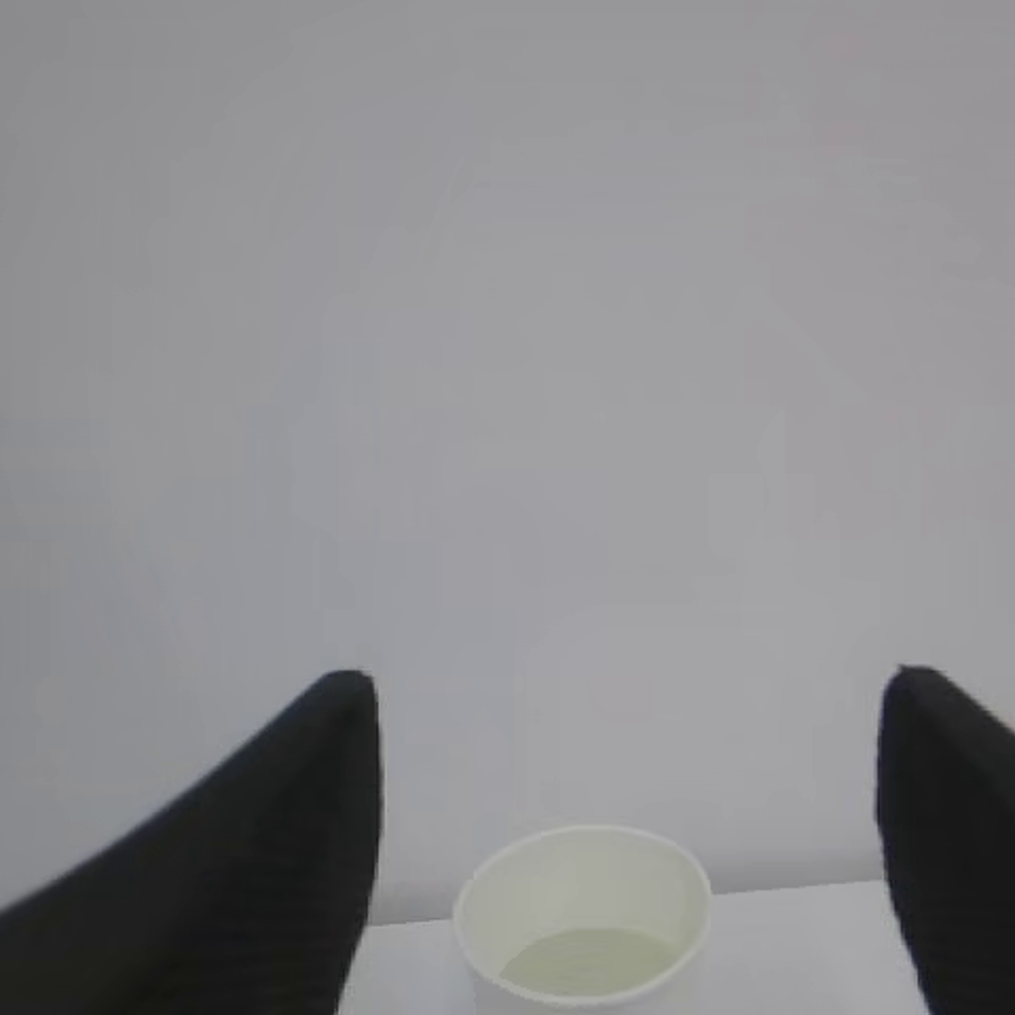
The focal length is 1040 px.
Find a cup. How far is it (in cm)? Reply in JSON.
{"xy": [588, 914], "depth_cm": 39.0}
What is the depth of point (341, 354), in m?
0.43
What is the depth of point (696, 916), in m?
0.35
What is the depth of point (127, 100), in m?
0.40
